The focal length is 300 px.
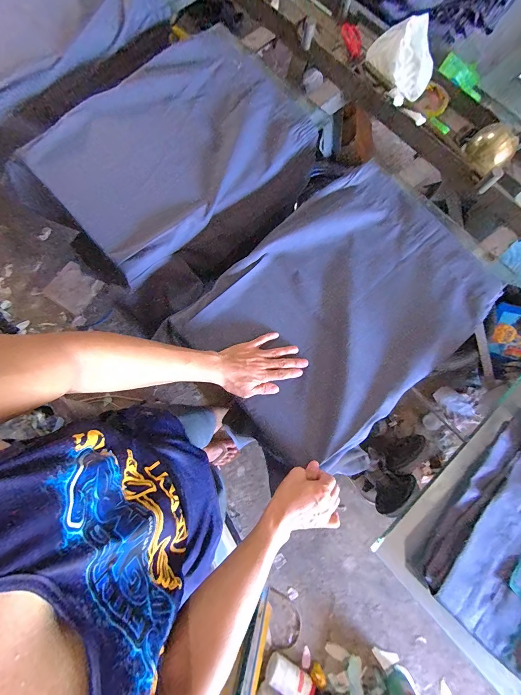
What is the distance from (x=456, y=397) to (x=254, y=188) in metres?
1.408

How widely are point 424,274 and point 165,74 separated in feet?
2.645

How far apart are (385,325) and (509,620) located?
0.517 meters

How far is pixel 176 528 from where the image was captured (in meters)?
0.404

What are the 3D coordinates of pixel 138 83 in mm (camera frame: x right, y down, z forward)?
(-300, -648, 727)

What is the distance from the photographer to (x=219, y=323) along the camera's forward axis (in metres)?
0.605

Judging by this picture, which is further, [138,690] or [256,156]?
[256,156]

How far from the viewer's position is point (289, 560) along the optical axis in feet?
4.207

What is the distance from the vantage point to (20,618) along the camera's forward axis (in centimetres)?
18.8

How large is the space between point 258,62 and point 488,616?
4.193ft

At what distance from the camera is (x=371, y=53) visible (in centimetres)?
74.0

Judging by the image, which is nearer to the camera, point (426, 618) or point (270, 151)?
point (270, 151)

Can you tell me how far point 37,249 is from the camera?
161.7 cm

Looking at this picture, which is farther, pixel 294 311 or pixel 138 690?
pixel 294 311

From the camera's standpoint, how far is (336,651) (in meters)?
1.273

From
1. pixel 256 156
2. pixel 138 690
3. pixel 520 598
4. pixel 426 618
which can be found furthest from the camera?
pixel 426 618

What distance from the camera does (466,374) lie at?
1.492 metres

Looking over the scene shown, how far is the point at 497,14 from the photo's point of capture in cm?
72.6

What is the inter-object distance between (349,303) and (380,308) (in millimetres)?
64

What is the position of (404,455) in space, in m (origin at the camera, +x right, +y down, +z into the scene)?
(0.604, 0.454, 1.241)

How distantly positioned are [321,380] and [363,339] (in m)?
0.119

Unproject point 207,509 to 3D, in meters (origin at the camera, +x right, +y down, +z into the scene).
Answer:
(-0.104, 0.318, 0.579)

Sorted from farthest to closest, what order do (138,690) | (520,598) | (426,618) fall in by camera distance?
(426,618), (520,598), (138,690)
